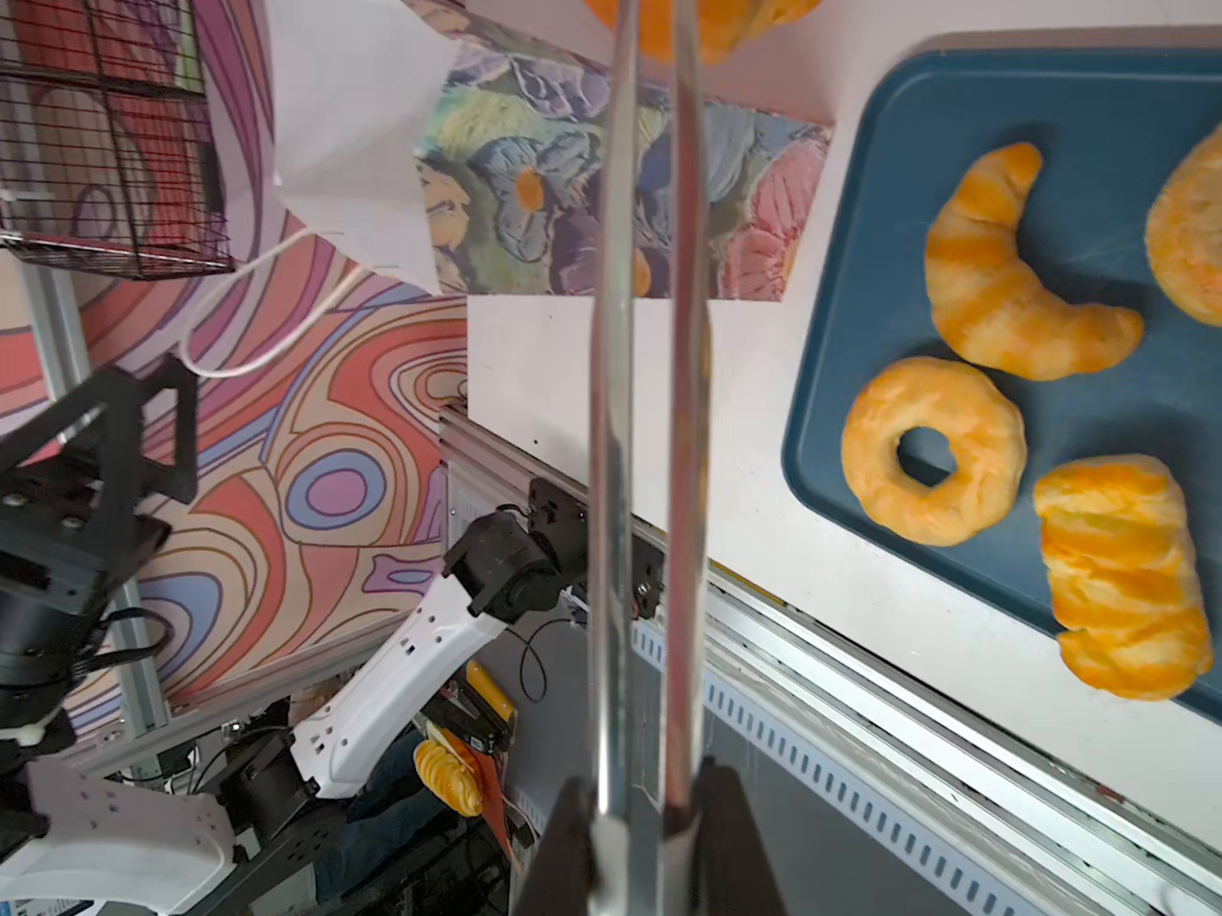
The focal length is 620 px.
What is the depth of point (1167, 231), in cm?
27.8
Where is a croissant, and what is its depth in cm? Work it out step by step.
Position in the image: (1002, 318)
Endpoints: (957, 190), (1070, 374)
Span in pixels = √((1070 - 957)² + (374 - 190)²) = 216 px
Actual span ≈ 10.7 cm
Distance = focal length × actual span / span in pixels = 620 × 10.7 / 216 = 30.7 cm
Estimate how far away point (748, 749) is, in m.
0.55
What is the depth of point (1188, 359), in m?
0.30
